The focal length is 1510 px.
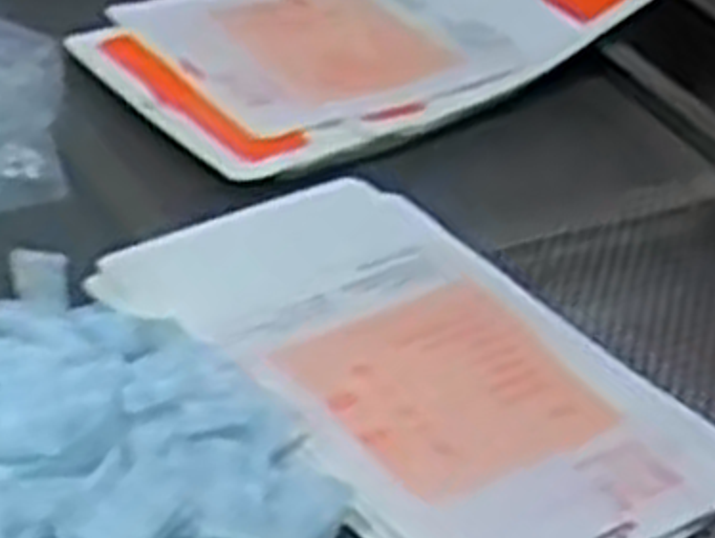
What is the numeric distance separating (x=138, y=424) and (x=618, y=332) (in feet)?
1.700

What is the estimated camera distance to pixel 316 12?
3.789ft

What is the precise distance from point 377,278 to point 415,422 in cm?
13.8

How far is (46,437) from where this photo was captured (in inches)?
25.79

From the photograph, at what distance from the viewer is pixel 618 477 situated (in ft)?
2.518

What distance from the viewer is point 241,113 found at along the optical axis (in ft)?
3.327

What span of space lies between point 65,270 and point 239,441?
0.589ft

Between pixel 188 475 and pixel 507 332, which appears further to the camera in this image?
pixel 507 332

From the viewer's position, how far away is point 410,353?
781mm

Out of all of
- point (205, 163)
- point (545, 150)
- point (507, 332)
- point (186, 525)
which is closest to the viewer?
point (186, 525)

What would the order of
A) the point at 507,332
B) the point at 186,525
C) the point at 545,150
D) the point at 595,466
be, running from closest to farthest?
1. the point at 186,525
2. the point at 595,466
3. the point at 507,332
4. the point at 545,150

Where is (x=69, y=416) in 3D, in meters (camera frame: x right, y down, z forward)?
(-0.128, 0.066, 0.667)

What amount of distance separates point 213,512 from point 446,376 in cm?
16.6

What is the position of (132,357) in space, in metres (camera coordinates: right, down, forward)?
(-0.116, 0.045, 0.778)

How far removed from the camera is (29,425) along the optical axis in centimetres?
65.5

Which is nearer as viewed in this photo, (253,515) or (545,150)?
(253,515)

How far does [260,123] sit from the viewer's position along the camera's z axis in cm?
100.7

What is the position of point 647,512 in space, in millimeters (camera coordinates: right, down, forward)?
(144, 121, 760)

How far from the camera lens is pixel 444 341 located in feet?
2.584

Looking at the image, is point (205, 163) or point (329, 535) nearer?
point (329, 535)

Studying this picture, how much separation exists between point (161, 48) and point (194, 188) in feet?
0.423

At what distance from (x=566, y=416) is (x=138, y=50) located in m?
0.431

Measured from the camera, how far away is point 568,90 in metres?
1.185
